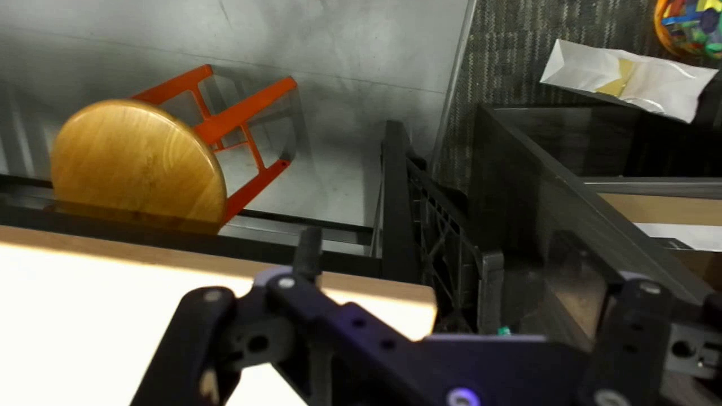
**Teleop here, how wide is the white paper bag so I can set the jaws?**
12.4 cm

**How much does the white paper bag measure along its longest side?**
39.7 cm

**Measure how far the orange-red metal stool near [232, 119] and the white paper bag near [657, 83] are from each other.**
101.8 cm

